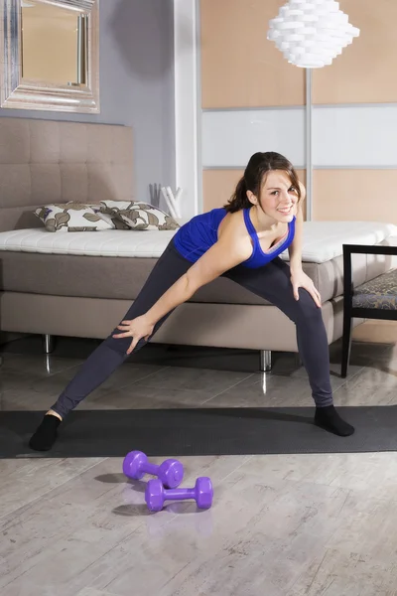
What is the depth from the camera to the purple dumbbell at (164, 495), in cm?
231.4
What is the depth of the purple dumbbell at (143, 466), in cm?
250.2
